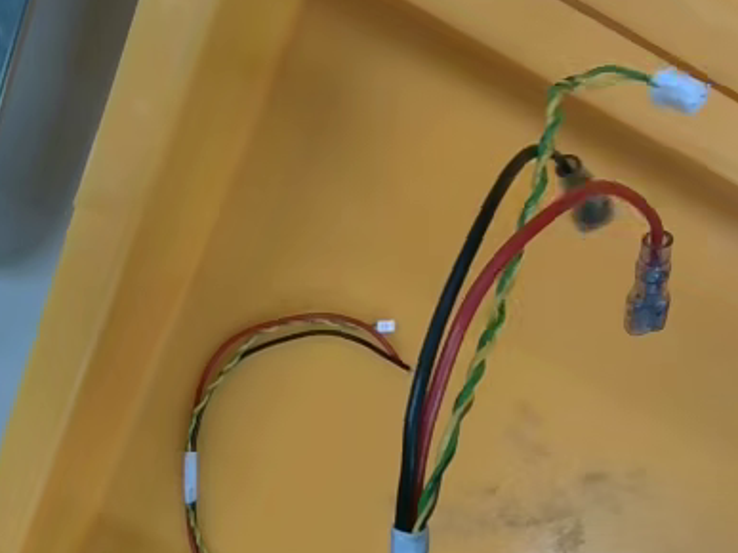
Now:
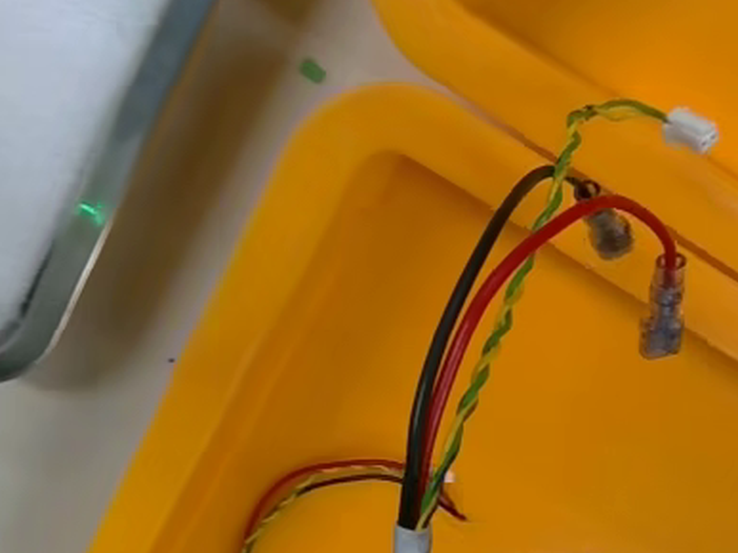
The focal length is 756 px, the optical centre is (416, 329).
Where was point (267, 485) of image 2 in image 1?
[210, 351]
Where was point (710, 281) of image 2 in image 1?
[613, 46]
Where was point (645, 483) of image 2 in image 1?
[590, 318]
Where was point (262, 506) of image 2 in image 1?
[206, 373]
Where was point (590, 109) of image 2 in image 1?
moved
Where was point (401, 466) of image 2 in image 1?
[341, 318]
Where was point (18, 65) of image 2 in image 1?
out of view
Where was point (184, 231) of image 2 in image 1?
[95, 86]
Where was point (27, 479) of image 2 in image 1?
out of view
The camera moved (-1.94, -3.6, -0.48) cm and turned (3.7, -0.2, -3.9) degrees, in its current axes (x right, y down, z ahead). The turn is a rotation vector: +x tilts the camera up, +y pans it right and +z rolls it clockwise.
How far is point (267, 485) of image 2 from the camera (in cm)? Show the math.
Same point in image 1: (210, 351)
Lens distortion: small
Corrected for the turn = (210, 351) rotated by (-3.7, 0.2, 3.9) degrees = (209, 386)
Parallax in y = 386 - 485 = -99 px
Pixels from centre = 386 - 329 = 57 px
Depth = (focal length * move down - pixels from centre * move ahead) / parallax = (756 * (-3.6) - 57 * (-0.48)) / (-99) = (-2721.6 - (-27.36)) / (-99) = -2694.24 / (-99) = 27.2 cm
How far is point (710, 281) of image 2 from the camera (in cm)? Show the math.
Same point in image 1: (613, 46)
Lens distortion: small
Corrected for the turn = (613, 46) rotated by (-3.7, 0.2, 3.9) degrees = (628, 114)
Parallax in y = 114 - 281 = -167 px
Pixels from centre = 114 - 329 = -215 px
Depth = (focal length * move down - pixels from centre * move ahead) / parallax = (756 * (-3.6) - (-215) * (-0.48)) / (-167) = (-2721.6 - 103.2) / (-167) = -2824.8 / (-167) = 16.9 cm
